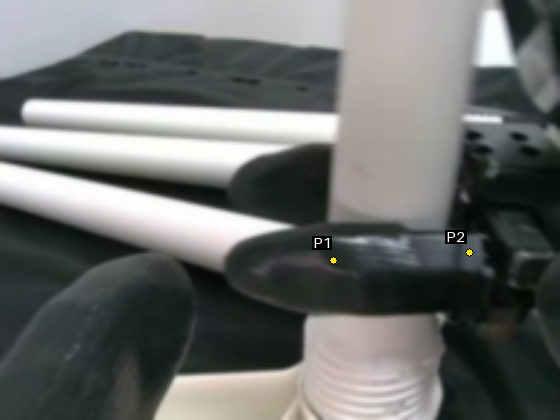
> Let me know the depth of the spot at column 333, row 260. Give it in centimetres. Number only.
16.1
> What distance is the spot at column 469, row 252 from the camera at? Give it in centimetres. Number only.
16.7
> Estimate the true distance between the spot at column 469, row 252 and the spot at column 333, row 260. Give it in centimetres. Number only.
3.9
